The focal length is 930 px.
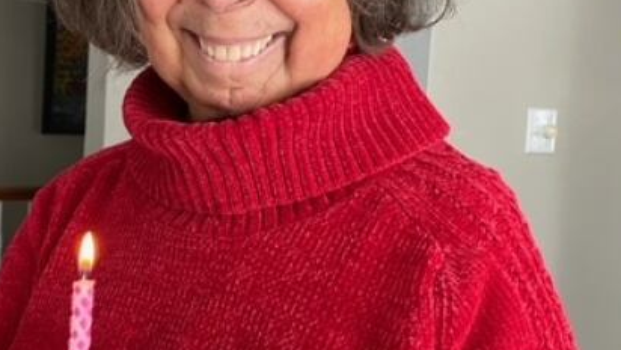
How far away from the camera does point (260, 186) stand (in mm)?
714

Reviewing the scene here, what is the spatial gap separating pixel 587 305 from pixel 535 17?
831mm

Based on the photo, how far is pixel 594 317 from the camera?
108 inches

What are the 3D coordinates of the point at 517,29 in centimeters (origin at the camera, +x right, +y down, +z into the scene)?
(53, -38, 248)

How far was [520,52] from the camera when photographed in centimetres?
249

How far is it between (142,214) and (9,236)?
4.16 meters

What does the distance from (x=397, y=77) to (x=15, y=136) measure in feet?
14.0

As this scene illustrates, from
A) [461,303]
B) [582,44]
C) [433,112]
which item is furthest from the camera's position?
[582,44]

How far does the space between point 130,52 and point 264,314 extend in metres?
0.34

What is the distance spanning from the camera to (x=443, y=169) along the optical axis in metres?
0.71

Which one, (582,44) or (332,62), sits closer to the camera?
(332,62)

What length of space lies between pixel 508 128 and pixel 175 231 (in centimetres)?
185

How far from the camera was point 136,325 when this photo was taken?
739 mm

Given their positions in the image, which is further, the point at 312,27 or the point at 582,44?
the point at 582,44

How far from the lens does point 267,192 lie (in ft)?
2.34

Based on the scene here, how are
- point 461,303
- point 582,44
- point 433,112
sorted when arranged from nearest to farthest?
point 461,303 < point 433,112 < point 582,44

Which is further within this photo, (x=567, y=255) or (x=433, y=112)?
(x=567, y=255)

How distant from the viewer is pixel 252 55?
72 centimetres

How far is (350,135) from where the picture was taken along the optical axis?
0.71 metres

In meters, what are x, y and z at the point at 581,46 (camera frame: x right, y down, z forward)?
(0.72, -0.35, 2.59)

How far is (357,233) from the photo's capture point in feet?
2.26

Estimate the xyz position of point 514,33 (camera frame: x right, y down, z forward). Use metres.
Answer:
(0.52, -0.37, 2.48)

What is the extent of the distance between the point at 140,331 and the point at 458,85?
1786 millimetres
